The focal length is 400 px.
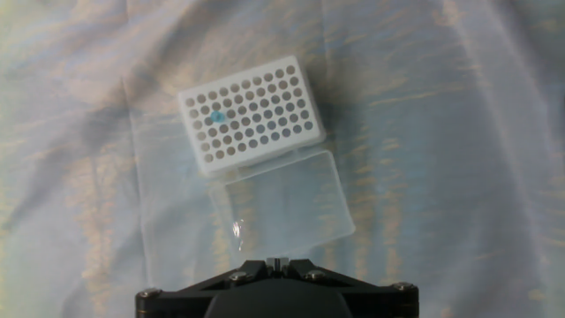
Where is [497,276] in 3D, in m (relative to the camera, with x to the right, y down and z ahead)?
(0.224, 0.127, 0.423)

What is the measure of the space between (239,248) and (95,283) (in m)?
0.15

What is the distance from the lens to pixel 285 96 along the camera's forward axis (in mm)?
359

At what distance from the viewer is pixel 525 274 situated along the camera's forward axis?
16.63 inches

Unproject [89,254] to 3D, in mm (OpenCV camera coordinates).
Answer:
(-204, 103, 417)

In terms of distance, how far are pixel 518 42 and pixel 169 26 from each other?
1.164 ft

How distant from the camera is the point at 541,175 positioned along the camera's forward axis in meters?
0.41

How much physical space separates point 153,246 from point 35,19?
0.26 m

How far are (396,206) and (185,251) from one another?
0.23 meters

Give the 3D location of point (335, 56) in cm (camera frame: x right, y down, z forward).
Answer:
(5.2, -10.1, 41.1)

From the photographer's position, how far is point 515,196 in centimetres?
41.9

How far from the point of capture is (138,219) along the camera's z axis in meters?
0.42

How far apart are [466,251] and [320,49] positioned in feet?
0.85

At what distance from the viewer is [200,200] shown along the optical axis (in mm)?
417

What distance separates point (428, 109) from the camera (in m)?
0.41

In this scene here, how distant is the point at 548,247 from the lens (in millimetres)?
419

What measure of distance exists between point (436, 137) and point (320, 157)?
0.403 ft

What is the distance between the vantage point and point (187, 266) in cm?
41.9
